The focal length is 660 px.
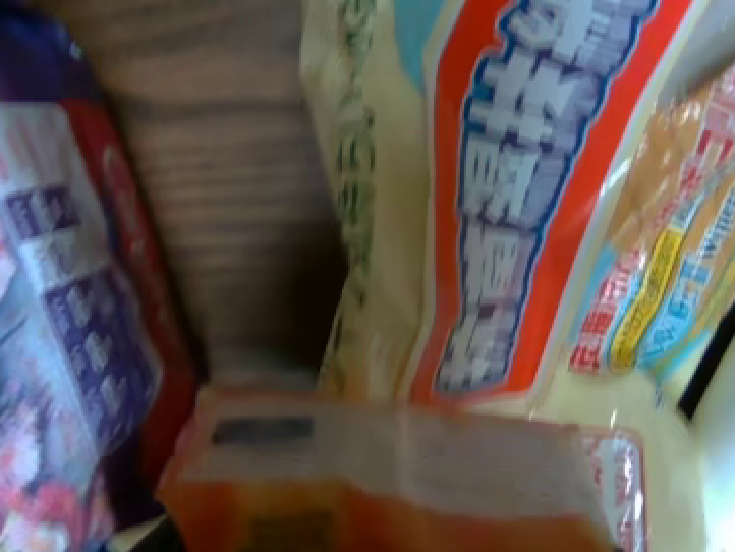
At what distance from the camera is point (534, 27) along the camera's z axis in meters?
0.108

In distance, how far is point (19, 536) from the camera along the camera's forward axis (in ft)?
0.439

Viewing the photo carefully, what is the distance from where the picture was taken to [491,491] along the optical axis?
0.074 m

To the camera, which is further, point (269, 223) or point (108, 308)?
point (269, 223)

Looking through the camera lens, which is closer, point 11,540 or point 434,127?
point 434,127

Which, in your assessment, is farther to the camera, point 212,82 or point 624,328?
point 212,82

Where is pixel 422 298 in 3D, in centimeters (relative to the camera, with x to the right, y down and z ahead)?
(0.9, 0.4, 10.4)

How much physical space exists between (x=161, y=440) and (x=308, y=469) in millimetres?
85

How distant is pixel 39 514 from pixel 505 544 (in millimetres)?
104

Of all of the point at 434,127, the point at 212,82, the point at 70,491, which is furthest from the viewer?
the point at 212,82

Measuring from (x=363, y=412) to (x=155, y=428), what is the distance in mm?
75

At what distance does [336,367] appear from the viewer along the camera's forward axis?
3.94 inches

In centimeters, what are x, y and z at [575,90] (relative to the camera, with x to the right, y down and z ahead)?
(3.7, -3.3, 11.8)

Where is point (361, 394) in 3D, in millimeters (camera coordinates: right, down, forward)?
(-1, 18, 100)

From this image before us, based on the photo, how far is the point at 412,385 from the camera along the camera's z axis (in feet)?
0.354

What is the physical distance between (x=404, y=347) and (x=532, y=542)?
0.040 m

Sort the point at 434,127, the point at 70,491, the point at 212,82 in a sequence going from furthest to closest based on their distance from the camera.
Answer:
the point at 212,82, the point at 70,491, the point at 434,127

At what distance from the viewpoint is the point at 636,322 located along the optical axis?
141 millimetres

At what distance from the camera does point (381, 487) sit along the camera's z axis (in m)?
0.072

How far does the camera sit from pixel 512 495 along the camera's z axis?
0.073 meters

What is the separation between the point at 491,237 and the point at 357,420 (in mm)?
48

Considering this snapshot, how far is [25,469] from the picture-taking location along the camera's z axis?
0.421ft

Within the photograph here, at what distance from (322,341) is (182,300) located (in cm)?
4.0
